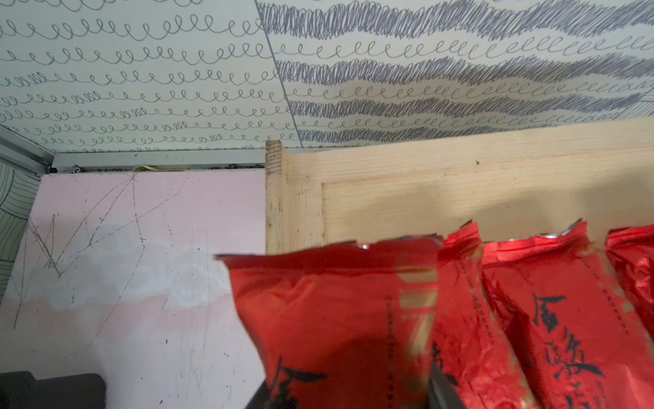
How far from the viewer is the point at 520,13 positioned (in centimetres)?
23.8

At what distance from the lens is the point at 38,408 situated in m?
0.266

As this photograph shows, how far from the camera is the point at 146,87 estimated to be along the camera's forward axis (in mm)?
344

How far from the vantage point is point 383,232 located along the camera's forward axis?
158 millimetres

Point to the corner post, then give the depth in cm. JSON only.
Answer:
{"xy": [274, 196], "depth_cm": 15.1}

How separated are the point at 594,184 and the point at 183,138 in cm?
45.1

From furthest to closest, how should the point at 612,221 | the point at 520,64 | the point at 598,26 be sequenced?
the point at 520,64 > the point at 598,26 > the point at 612,221

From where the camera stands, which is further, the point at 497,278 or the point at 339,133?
the point at 339,133

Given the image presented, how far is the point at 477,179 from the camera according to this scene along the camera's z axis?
162mm

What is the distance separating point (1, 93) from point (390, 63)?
16.84 inches

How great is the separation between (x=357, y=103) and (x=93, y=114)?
12.68 inches

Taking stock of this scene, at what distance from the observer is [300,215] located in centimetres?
16.3

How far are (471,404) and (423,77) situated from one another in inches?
11.17

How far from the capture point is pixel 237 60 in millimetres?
302

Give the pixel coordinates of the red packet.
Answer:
[329,343]

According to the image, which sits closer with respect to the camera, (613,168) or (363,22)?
(613,168)

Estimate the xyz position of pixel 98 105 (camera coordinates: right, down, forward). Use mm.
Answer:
(-265, -108, 378)

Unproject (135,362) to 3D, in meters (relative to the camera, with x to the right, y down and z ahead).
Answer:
(-0.214, 0.168, 0.355)

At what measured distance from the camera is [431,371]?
0.082 m
